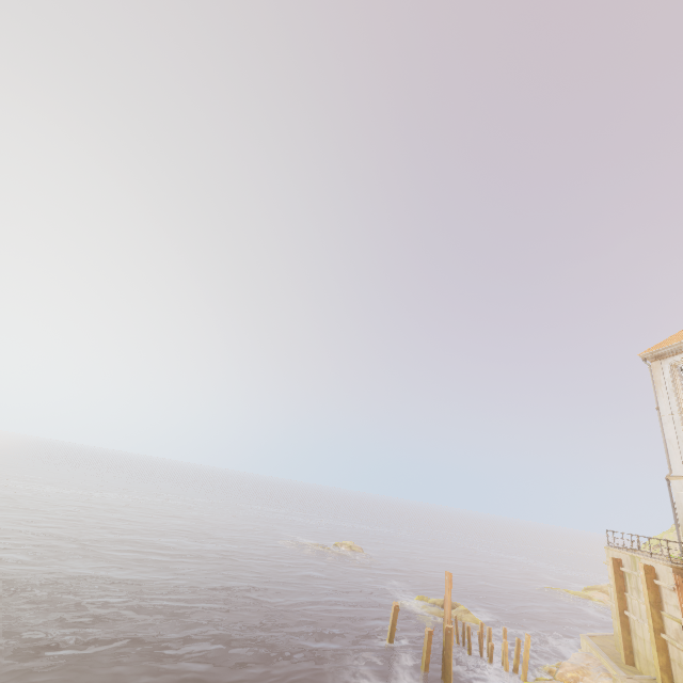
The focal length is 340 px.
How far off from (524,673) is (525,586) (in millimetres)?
42294

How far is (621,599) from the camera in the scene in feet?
65.2

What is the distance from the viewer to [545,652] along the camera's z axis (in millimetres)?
28078

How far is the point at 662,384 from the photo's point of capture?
23.4 m

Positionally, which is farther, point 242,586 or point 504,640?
point 242,586

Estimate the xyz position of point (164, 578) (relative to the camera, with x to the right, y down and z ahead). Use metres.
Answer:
(-15.43, 20.74, 29.83)

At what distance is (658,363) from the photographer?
2388cm

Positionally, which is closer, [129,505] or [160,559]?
[160,559]

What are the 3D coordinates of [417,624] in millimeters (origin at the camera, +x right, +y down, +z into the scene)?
(6392, 23737, 28609)

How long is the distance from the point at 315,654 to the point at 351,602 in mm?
12248

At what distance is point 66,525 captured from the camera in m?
42.3

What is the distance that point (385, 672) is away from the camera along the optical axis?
20.6m

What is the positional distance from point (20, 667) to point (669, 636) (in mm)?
29826

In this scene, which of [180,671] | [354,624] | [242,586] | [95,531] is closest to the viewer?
[180,671]

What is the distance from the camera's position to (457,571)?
185ft

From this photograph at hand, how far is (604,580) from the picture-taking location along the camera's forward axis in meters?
75.9

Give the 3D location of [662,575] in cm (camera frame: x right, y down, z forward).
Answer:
(1561, 1140, 1662)

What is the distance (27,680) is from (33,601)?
9.49 metres

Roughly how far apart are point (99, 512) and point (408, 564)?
49.7 metres

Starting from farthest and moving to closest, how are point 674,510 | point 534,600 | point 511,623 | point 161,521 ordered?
point 161,521
point 534,600
point 511,623
point 674,510

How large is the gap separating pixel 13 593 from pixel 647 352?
46.1m

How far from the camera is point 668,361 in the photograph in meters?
23.4

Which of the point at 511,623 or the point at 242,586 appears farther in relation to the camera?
the point at 511,623
